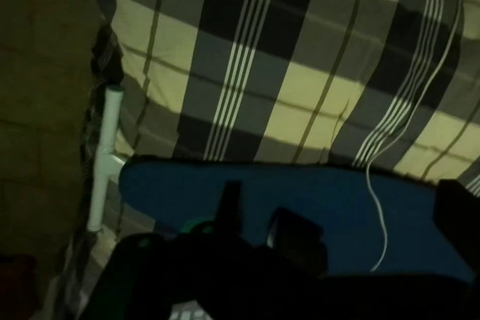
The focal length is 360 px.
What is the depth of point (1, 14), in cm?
117.7
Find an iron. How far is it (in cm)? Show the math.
Pixel: (301, 243)
Edge pixels: (271, 220), (327, 259)
Apparent size = sqrt((327 - 271)^2 + (259 - 220)^2) = 68 px
Real size ≈ 13.5 cm
Distance from the camera = focal length * real size / apparent size = 360 * 13.5 / 68 = 71.5 cm
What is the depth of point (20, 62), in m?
1.261
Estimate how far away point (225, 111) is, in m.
0.644
